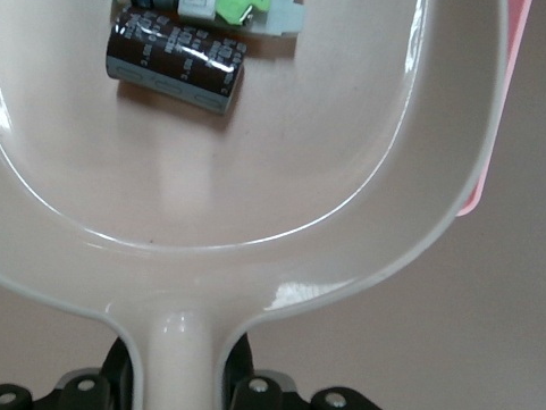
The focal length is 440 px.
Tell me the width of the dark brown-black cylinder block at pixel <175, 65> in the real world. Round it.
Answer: ~3 centimetres.
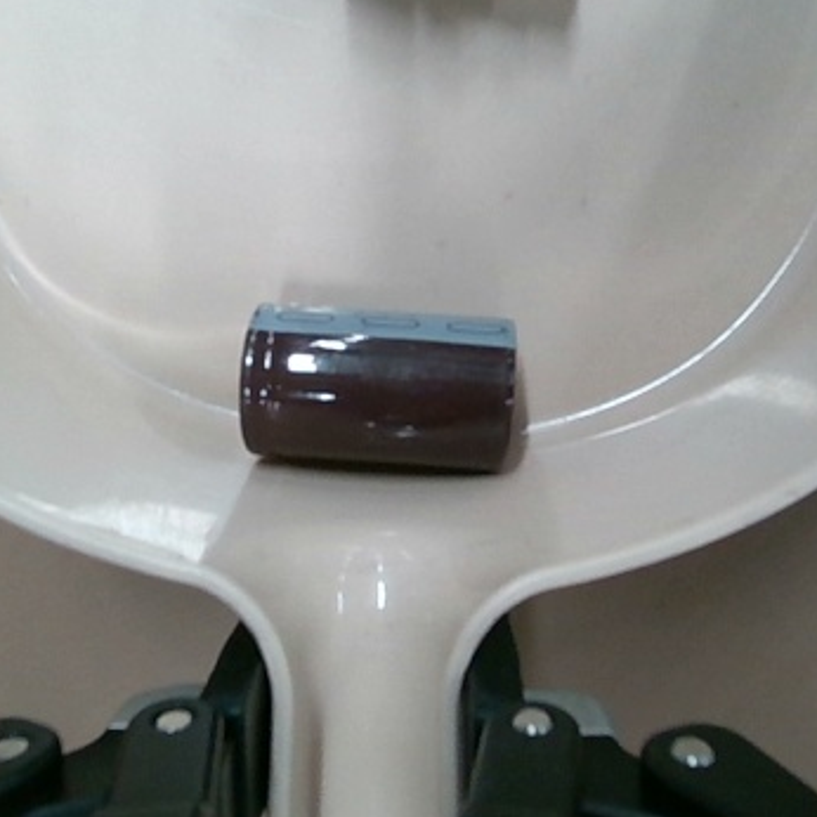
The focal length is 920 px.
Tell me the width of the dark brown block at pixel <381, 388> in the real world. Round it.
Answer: ~3 centimetres.
